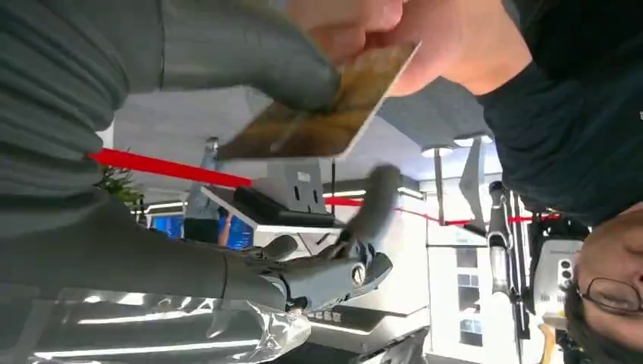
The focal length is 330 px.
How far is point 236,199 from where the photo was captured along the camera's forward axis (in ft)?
3.820

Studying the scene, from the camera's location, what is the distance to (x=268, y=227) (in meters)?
0.968

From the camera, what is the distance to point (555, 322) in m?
1.487
